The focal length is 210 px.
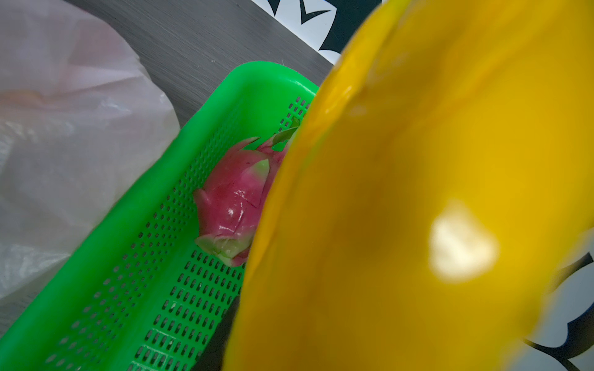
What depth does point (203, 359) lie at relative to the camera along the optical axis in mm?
65

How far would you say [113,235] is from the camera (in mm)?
121

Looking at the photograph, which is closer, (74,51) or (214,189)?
(74,51)

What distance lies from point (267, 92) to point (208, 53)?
16.9 centimetres

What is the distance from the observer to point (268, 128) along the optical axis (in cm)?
28.5

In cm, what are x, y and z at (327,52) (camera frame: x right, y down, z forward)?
(10.4, -30.6, 50.2)

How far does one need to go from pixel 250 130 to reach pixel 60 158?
7.55 inches

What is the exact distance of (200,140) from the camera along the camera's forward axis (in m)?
0.172

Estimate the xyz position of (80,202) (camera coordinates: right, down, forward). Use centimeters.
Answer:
(-10.6, 0.7, 10.7)

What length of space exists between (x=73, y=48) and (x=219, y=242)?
134 millimetres

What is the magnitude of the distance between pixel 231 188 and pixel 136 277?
92 millimetres

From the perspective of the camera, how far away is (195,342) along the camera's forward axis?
0.626ft

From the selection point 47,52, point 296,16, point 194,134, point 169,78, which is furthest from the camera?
point 296,16

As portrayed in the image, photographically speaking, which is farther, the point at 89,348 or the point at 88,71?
the point at 89,348

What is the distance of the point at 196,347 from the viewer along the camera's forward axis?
190 millimetres

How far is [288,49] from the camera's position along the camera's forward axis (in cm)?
43.3

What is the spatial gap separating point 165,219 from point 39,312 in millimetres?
76

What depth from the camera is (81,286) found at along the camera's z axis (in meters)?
0.110

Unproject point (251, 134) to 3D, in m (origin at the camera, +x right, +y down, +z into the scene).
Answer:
(-0.045, -0.064, 0.274)

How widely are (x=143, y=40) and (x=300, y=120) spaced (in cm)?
25.1

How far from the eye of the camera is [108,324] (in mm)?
142

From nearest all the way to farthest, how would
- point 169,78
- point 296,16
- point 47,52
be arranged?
point 47,52, point 169,78, point 296,16
